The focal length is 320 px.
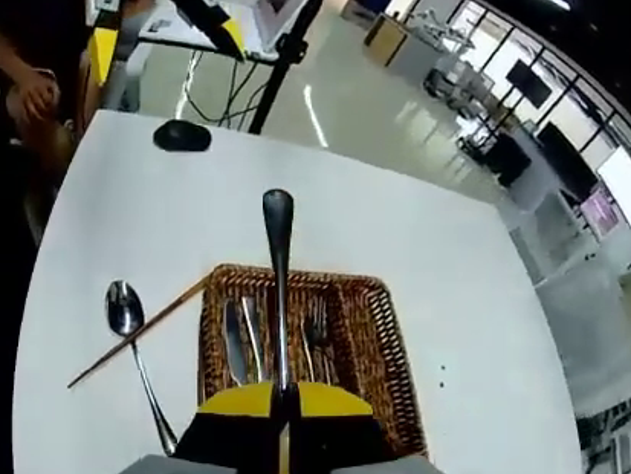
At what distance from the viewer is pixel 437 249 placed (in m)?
0.677

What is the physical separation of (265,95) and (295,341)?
2.102ft

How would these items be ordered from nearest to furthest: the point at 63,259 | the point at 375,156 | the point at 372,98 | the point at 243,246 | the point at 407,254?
the point at 63,259 → the point at 243,246 → the point at 407,254 → the point at 375,156 → the point at 372,98

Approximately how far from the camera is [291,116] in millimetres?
2464

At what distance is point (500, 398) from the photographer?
0.515 meters

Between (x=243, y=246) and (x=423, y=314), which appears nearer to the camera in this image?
(x=243, y=246)

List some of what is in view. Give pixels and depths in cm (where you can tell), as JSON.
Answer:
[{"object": "thin brown stick", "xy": [141, 332], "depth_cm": 31.0}, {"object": "utensil", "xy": [277, 282]}, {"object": "wicker tray", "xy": [368, 347], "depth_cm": 43.9}]

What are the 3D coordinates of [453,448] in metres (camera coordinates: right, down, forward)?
(0.232, 0.337, 0.405)

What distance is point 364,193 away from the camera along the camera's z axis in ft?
2.180

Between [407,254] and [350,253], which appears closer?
[350,253]

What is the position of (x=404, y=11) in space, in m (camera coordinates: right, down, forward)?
(1.907, -4.480, 5.160)

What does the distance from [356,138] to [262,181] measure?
236.6 centimetres

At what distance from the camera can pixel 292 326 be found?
40.7cm

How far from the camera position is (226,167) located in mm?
530

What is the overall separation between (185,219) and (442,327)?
47.2cm

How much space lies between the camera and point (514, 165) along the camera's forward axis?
12.372 feet

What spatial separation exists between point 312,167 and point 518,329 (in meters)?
0.641

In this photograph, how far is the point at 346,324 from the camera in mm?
396
